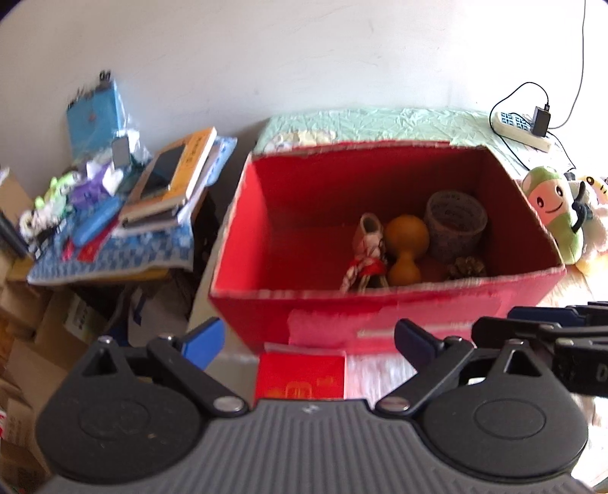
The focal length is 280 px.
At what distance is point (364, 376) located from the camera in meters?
0.26

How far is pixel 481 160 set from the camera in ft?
0.96

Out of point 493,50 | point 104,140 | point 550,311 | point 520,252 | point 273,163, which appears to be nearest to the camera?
point 550,311

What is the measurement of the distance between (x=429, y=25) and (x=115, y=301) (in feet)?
4.07

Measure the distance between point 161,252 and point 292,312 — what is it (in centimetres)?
33.4

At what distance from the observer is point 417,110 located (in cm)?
62.4

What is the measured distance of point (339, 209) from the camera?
0.37 metres

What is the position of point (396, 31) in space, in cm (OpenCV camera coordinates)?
(19.1, -50.3, 47.8)

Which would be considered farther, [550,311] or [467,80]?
[467,80]

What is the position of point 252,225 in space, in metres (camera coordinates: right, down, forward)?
(-0.064, -0.029, 0.301)

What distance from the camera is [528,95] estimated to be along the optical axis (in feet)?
1.72

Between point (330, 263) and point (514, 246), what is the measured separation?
0.22 m

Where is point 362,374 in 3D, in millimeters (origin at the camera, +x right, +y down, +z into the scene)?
(50, 122, 264)

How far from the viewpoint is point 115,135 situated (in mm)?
586

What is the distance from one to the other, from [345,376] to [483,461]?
20.1 cm

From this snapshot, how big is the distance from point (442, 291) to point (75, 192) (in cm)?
85.9

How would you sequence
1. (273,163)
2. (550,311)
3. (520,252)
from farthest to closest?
1. (273,163)
2. (520,252)
3. (550,311)

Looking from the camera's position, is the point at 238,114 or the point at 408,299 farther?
the point at 238,114

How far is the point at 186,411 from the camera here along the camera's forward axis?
0.176ft

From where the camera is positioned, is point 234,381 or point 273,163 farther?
point 273,163

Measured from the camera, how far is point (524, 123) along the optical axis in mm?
502

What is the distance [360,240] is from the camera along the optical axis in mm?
317

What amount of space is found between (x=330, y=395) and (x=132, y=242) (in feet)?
1.46
